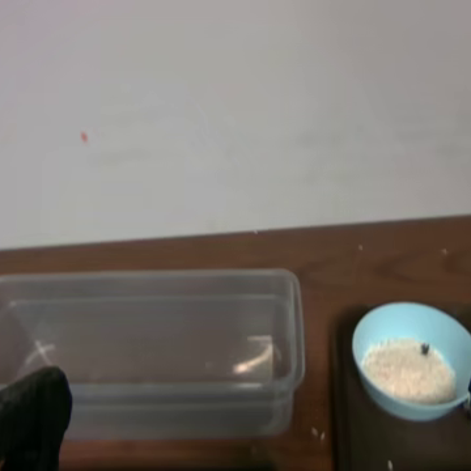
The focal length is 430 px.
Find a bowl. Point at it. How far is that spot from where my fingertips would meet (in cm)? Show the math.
Where the fingertips would meet: pixel (266, 386), depth ≈ 9.5 cm
Bowl: pixel (394, 321), depth ≈ 45.6 cm
Ahead = object depth - fingertip depth = 45.6 - 9.5 = 36.1 cm
Right of the fingertips ≈ 13.4 cm
Down from the fingertips ≈ 5.8 cm
Straight-line distance = √(ahead² + right² + down²) = √(36.1² + 13.4² + 5.8²) = 38.9 cm
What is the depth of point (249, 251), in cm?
60.3
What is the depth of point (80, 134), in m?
0.520
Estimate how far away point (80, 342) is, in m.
0.481
